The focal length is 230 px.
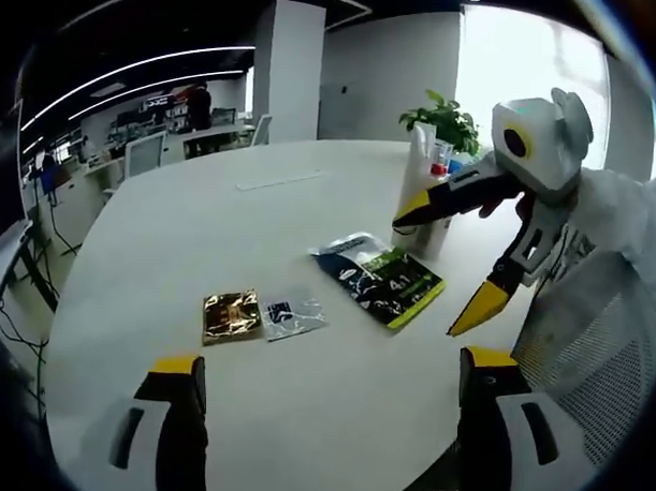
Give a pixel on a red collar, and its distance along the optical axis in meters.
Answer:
(441, 167), 0.283 meters

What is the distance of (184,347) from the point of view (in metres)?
0.178

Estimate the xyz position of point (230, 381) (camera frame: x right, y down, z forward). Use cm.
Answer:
(-8.6, 11.8, 16.0)

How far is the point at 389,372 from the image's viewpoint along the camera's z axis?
0.582ft

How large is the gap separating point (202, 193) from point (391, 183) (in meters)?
0.498

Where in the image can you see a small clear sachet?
(293, 313)

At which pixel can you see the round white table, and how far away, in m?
(200, 227), 0.363 m

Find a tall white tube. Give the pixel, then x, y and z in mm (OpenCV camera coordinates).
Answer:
(418,161), at (111, -105, 253)

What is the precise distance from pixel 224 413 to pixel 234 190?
1.583ft

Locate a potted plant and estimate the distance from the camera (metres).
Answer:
(448, 115), 0.793 metres

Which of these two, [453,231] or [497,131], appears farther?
[453,231]

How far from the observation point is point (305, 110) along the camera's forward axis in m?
2.746

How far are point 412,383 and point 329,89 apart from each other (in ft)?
13.227

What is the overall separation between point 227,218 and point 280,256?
16.3 cm

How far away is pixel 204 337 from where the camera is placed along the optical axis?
0.192 m

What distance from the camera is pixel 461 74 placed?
1.635m

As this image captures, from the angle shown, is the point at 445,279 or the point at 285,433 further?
the point at 445,279

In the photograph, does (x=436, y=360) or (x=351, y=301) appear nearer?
(x=436, y=360)

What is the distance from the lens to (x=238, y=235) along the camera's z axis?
348 millimetres

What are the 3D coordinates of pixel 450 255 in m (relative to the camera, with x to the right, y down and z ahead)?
(0.198, 0.016, 0.332)

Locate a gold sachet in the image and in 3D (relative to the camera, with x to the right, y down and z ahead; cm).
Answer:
(231, 314), at (-10.3, 7.3, 21.9)

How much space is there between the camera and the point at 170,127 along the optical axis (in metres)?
2.674

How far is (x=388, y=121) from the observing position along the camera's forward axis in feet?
8.651
